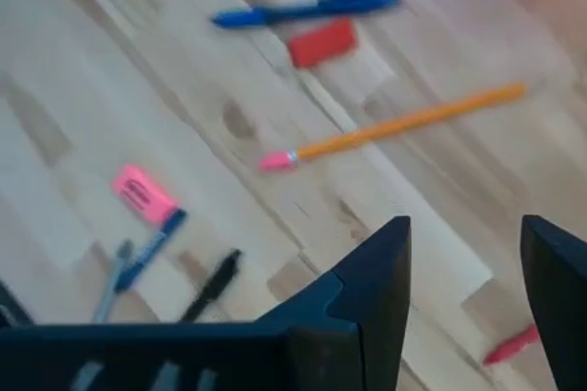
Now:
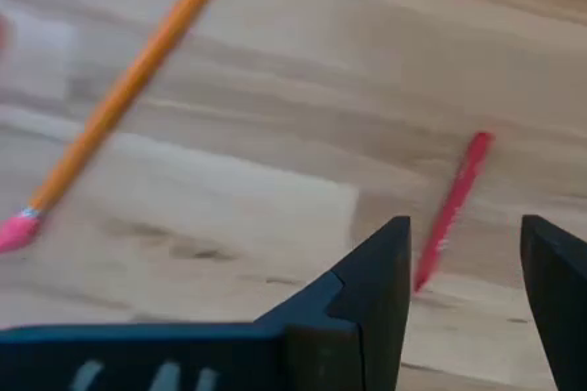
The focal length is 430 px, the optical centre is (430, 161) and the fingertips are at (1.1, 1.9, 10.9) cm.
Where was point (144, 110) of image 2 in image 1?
[397, 141]
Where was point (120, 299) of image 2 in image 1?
[299, 238]
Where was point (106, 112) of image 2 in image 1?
[377, 129]
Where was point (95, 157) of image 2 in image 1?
[350, 149]
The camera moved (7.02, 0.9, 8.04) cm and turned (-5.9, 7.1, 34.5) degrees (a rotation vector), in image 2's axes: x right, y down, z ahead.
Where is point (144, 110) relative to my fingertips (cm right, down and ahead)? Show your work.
Same point in image 1: (397, 141)
Lens distortion: small
Without the rotation = (397, 141) rotated by (5.9, -7.1, -34.5) degrees = (326, 137)
Disparity in x = 326 - 144 = 182 px
Pixels from centre = 326 - 430 = -104 px
Depth = (focal length * move right - pixels from centre * move ahead) / disparity = (430 * 7.02 - (-104) * 8.04) / 182 = (3018.6 - (-836.16)) / 182 = 3854.76 / 182 = 21.2 cm
Right of the camera ≈ -14.3 cm
Down from the camera ≈ -2.5 cm
Offset = (right, down, depth) - fingertips = (-14.3, -2.5, 21.2) - (1.1, 1.9, 10.9) = (-15.4, -4.4, 10.3) cm
Between the fingers? no
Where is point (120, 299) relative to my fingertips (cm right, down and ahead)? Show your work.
Same point in image 1: (299, 238)
Lens distortion: small
Without the rotation = (299, 238) rotated by (5.9, -7.1, -34.5) degrees = (301, 275)
Disparity in x = 301 - 120 = 181 px
Pixels from centre = 301 - 430 = -129 px
Depth = (focal length * move right - pixels from centre * move ahead) / disparity = (430 * 7.02 - (-129) * 8.04) / 181 = (3018.6 - (-1037.16)) / 181 = 4055.76 / 181 = 22.4 cm
Right of the camera ≈ -16.4 cm
Down from the camera ≈ 7.3 cm
Offset = (right, down, depth) - fingertips = (-16.4, 7.3, 22.4) - (1.1, 1.9, 10.9) = (-17.5, 5.4, 11.5) cm
Between the fingers? no
